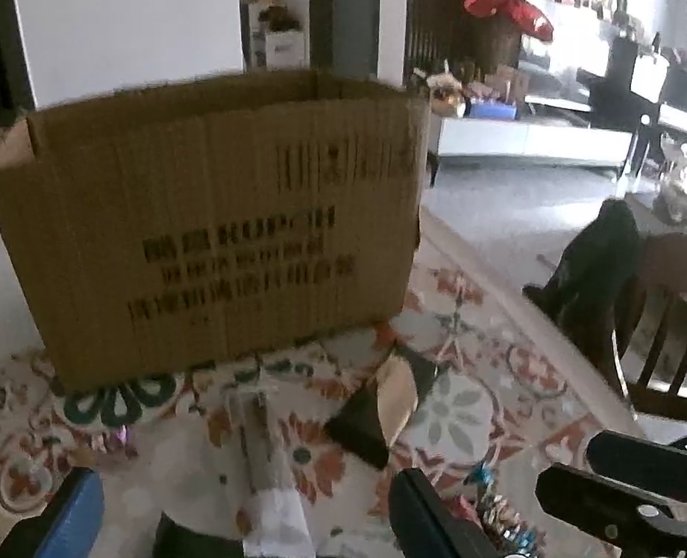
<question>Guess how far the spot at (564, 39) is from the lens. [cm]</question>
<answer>Roughly 254.1 centimetres.</answer>
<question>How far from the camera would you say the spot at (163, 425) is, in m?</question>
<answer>Depth: 0.235 metres.</answer>
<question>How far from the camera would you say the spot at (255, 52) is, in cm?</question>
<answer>322.9 centimetres.</answer>
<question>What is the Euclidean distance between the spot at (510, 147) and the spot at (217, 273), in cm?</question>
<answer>Somewhere around 248.6 centimetres.</answer>
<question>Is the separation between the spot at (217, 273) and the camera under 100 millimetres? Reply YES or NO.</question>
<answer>NO.</answer>
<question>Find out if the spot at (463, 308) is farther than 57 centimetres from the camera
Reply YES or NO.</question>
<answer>NO.</answer>
